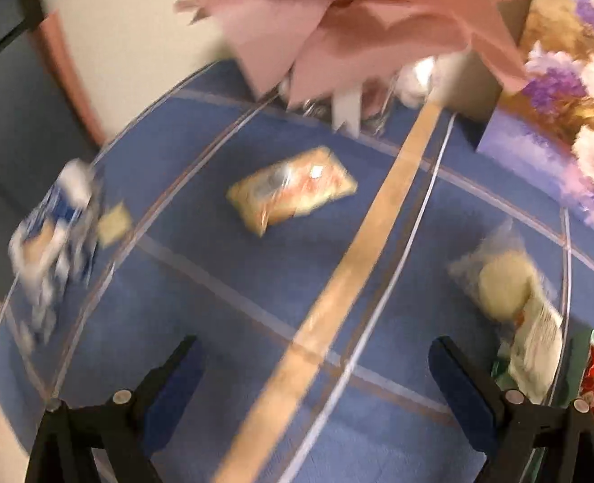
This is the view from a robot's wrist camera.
What is the distance between the camera and point 181,127?
341 mm.
How far are point 402,425 and point 147,156 from each other?
401 mm.
Would you say point 304,137 is behind point 402,425, depth-wise, from the camera's view? Write 1 for yes and 0 for no.
1
Pick the nearer of point 147,156 and point 383,442.
Point 383,442.
Based on this photo, what's the distance between point 181,127 and point 270,286?
272 mm.
need distance point 217,460 to point 304,137
328 mm.
Estimate the camera's range to point 270,286.
218 mm.
At what distance from the camera does point 217,460 appear?
150 mm.
